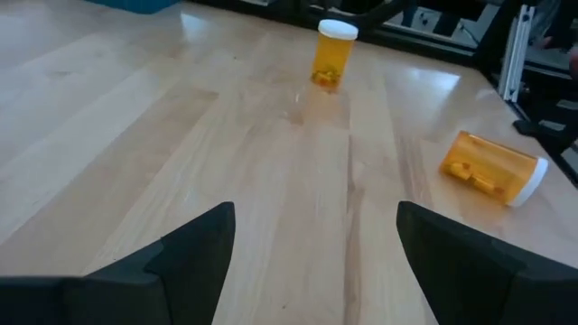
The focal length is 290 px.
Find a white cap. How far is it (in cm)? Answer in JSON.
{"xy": [334, 28], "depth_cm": 32.1}
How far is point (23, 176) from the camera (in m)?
0.189
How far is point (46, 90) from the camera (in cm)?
25.9
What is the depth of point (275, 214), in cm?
20.2
